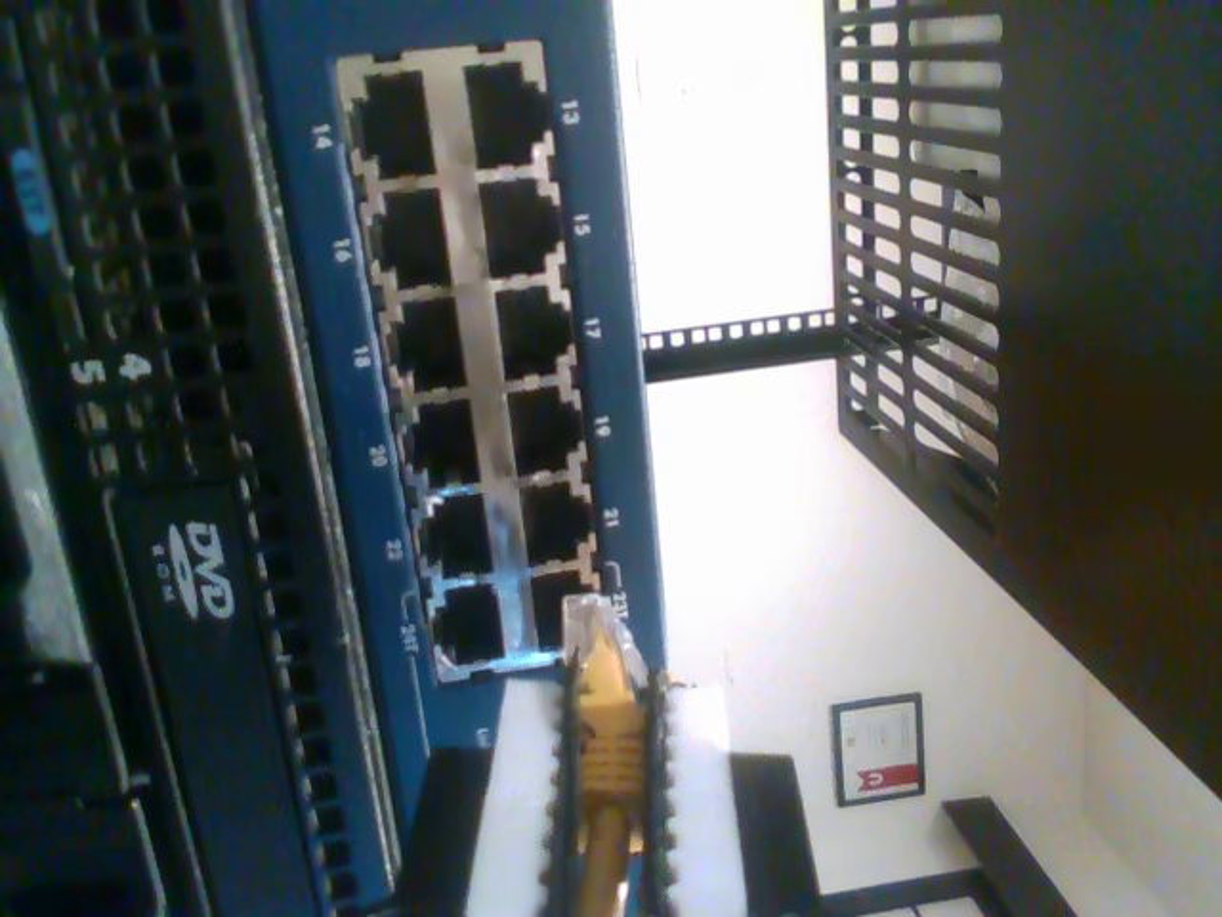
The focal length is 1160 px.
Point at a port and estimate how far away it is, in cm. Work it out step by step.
Pixel: (537, 329)
Edge pixels: (531, 287), (540, 374)
Size in pixels = sqrt((540 - 531)**2 + (374 - 287)**2) = 87 px
Actual size ~ 1.2 cm
Depth = focal length * actual size / size in pixels = 1160 * 1.2 / 87 = 16.0 cm
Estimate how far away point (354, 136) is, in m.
0.15
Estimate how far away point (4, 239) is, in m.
0.13
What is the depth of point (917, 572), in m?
2.71
